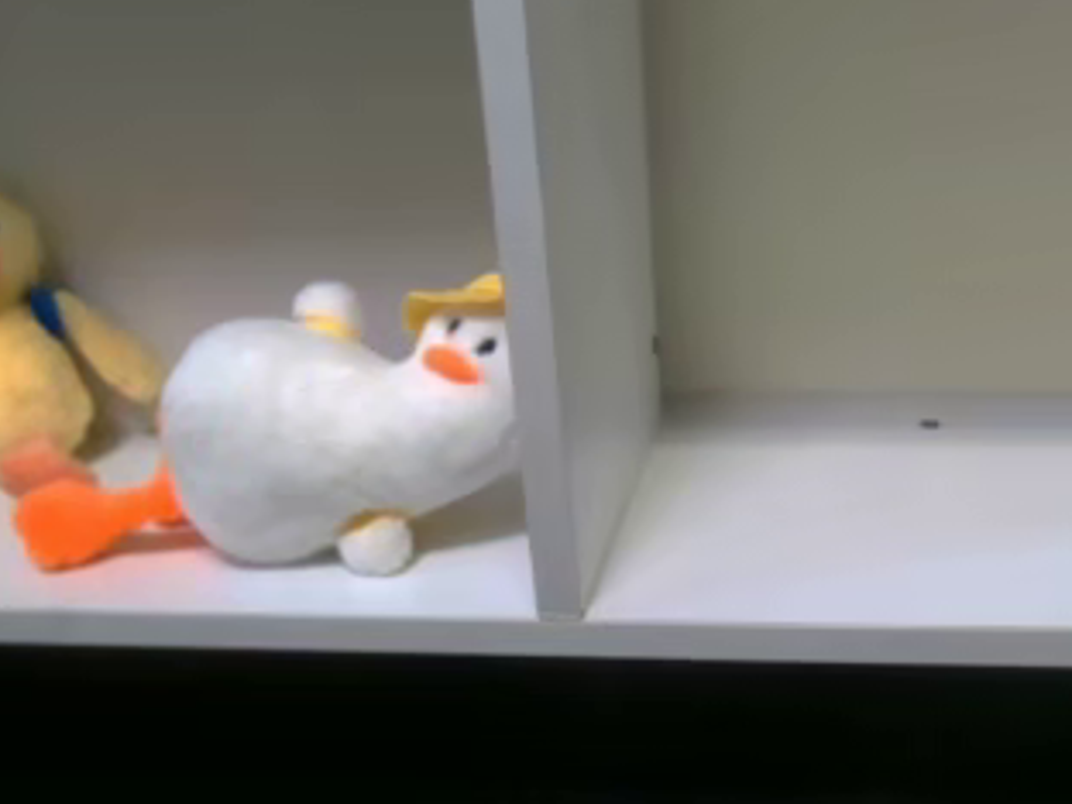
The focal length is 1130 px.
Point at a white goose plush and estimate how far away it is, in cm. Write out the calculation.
Pixel: (328, 441)
Endpoints: (257, 321), (271, 561)
Apparent size = √((271 − 257)² + (561 − 321)²) = 240 px
Real size ≈ 7.4 cm
Distance from the camera = focal length × real size / apparent size = 1130 × 7.4 / 240 = 34.8 cm
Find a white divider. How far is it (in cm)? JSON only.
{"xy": [565, 173], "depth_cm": 29.7}
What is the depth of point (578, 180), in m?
0.317
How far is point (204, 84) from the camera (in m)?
0.431
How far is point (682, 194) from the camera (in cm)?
45.5
